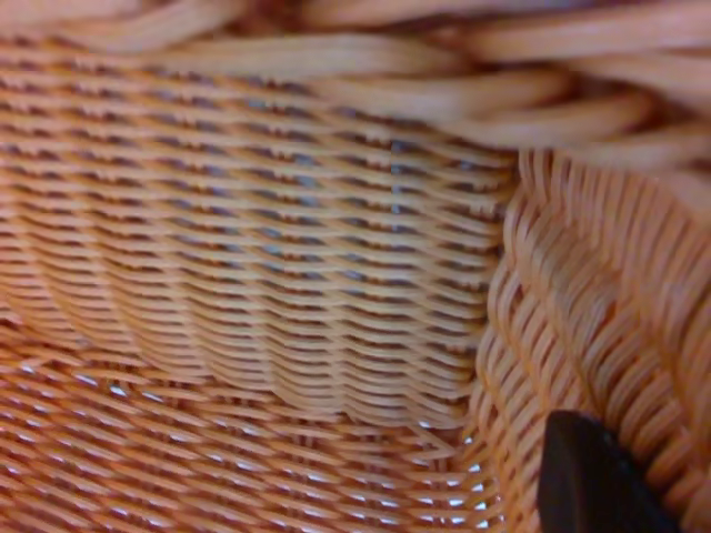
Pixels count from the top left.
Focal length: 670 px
Pixel (19,90) sits 7.2 inches from the camera.
